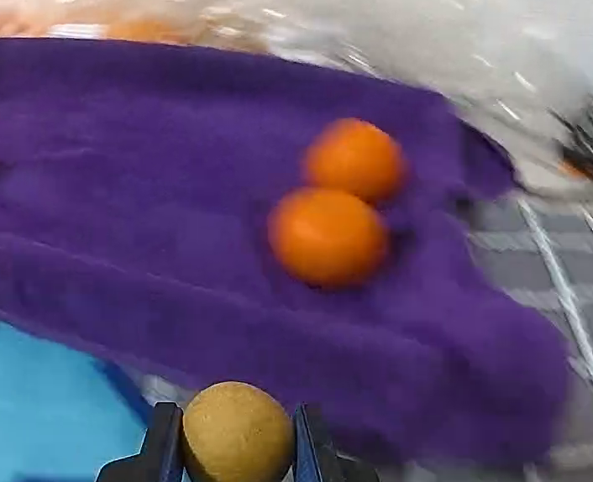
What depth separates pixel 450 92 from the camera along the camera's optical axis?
1.199ft

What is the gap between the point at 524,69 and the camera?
1.218 ft

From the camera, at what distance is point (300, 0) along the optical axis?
14.30 inches

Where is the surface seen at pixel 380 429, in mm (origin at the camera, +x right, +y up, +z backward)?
(26, -55, -146)

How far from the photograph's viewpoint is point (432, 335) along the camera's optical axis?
14.4cm

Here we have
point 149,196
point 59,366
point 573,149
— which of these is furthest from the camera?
point 573,149

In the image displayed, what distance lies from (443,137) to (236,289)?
139 millimetres

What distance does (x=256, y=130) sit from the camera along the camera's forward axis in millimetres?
300

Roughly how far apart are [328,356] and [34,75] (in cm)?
30.6

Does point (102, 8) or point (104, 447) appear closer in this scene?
point (104, 447)

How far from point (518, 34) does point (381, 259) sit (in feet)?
0.912

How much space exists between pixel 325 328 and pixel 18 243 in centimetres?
10.4

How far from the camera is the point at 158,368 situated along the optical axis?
0.533 ft

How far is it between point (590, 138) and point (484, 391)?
281 mm

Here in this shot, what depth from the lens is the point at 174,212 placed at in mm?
230

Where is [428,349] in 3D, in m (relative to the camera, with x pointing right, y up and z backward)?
(0.038, -0.030, -0.142)

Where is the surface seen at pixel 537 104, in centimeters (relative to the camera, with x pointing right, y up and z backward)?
(19.2, 11.0, -37.1)

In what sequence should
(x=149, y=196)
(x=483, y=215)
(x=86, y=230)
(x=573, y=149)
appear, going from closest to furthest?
(x=86, y=230), (x=149, y=196), (x=483, y=215), (x=573, y=149)

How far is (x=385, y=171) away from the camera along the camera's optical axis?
0.225 metres

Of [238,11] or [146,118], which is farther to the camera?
[238,11]

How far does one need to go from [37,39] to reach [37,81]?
0.120 feet

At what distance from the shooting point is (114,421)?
0.489ft

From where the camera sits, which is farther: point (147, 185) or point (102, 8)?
point (102, 8)
